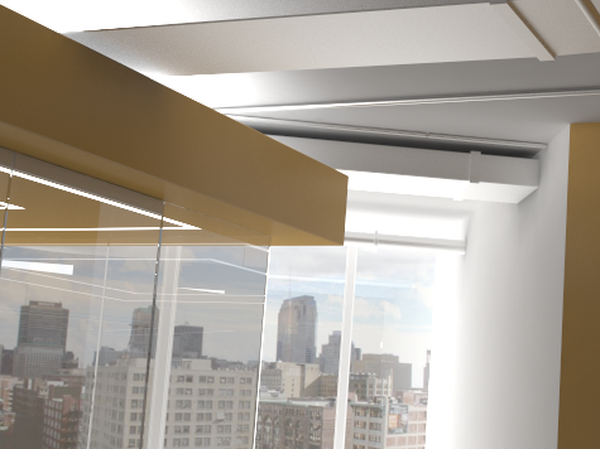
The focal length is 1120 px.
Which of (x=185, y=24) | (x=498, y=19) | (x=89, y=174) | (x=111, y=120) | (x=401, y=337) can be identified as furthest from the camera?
(x=401, y=337)

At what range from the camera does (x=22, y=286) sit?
786 centimetres

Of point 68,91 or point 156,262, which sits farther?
point 156,262

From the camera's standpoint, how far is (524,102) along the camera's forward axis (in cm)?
988

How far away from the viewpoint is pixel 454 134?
442 inches

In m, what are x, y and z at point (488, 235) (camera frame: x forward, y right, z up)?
(14.10, 2.39, -0.14)

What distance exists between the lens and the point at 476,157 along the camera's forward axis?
11.5 metres

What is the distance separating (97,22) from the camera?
753 centimetres

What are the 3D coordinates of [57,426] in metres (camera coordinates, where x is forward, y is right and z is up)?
(8.14, -1.69, -1.43)

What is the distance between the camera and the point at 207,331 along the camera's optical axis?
981cm

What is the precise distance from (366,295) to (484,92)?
29.1ft

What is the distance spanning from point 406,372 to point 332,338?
1308 millimetres

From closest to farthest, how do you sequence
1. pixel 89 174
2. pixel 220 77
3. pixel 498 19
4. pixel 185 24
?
pixel 498 19 < pixel 185 24 < pixel 89 174 < pixel 220 77

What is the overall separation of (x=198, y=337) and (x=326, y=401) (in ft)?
28.0

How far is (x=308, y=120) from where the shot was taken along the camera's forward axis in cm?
1117

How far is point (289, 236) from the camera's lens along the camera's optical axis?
35.1 feet

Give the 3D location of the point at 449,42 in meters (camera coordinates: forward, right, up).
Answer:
(6.99, 0.93, 1.15)

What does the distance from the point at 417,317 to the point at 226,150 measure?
9589mm

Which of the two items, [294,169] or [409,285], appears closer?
[294,169]

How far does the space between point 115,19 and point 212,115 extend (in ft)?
5.53

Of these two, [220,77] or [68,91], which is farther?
[220,77]

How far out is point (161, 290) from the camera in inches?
363

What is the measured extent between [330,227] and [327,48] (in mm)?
3609
